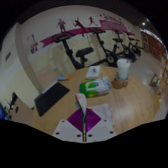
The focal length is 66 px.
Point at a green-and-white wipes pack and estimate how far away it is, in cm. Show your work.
Position in the image: (91, 88)
Endpoints: (79, 92), (110, 84)
Apparent span = sqrt((110 - 79)^2 + (92 - 84)^2) = 32 px
Physical span: about 20.4 cm
Distance from the camera = focal length * physical span / apparent span = 66 * 20.4 / 32 = 42.1 cm
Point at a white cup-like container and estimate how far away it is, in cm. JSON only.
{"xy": [123, 69], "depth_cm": 34.6}
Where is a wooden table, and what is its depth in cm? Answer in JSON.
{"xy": [127, 105], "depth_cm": 28.7}
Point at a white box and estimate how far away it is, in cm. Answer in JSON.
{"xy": [94, 72], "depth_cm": 57.0}
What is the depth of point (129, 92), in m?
0.345
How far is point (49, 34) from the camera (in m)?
1.198
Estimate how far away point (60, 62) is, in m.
1.815
